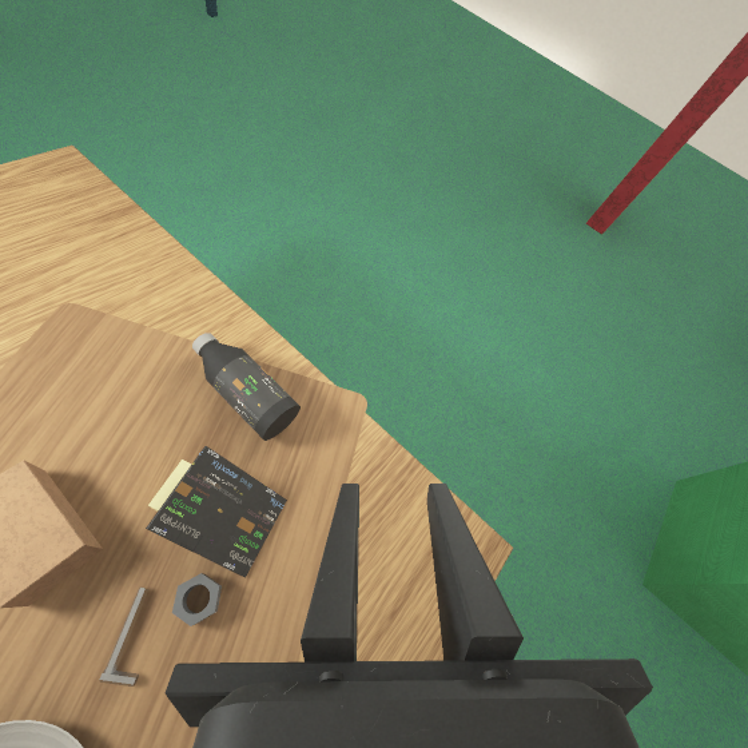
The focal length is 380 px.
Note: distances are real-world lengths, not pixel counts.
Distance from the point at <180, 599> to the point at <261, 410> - 19.7 centimeters
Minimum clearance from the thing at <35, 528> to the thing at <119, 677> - 5.6 centimeters
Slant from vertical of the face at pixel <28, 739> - 64°
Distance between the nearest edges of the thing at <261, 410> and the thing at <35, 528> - 18.2 centimeters
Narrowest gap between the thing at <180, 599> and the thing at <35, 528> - 8.9 centimeters
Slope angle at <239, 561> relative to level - 35°
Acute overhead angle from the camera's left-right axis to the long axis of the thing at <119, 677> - 81°
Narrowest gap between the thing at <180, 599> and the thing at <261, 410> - 14.7 centimeters
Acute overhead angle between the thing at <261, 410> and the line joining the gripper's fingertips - 42°
